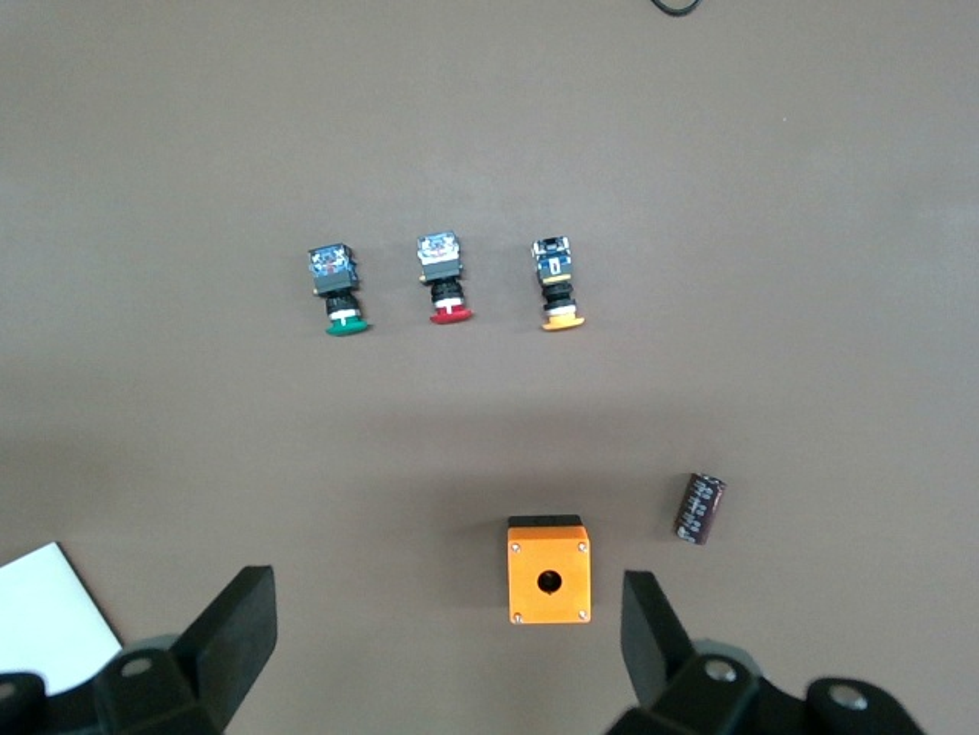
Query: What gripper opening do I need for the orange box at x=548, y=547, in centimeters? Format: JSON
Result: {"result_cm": 7.2}
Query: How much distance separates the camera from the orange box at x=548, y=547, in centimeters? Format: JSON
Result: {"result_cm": 52.0}
